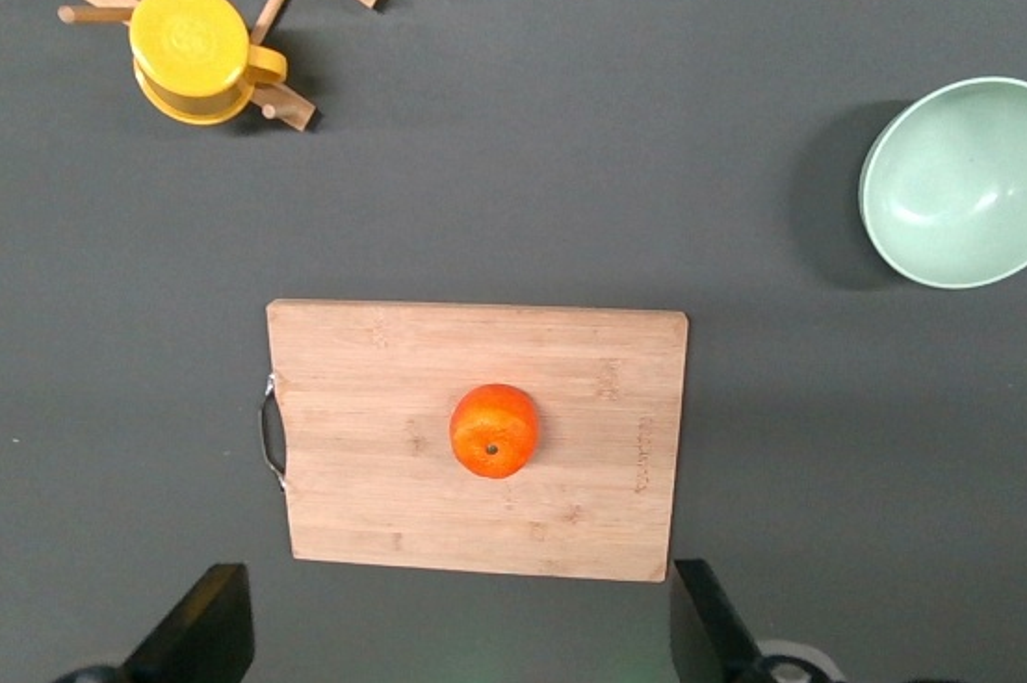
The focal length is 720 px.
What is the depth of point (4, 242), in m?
0.59
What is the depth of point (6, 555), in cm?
68.3
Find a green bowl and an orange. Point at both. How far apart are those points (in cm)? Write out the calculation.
Green bowl: pixel (975, 175), depth ≈ 49.5 cm
Orange: pixel (493, 422), depth ≈ 52.6 cm
Difference in the image plane ≈ 37.8 cm
Depth difference = 52.6 − 49.5 = 3.1 cm
Distance = √(difference in the image plane² + depth difference²) = √(37.8² + 3.1²) = 37.9 cm
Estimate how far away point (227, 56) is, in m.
0.43
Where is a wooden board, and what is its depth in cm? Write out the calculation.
Location: (374, 375)
Edges: (285, 431), (677, 447)
Size in pixels = √((677 − 285)² + (447 − 431)²) = 392 px
Actual size ≈ 32.4 cm
Depth = focal length × actual size / size in pixels = 720 × 32.4 / 392 = 59.5 cm
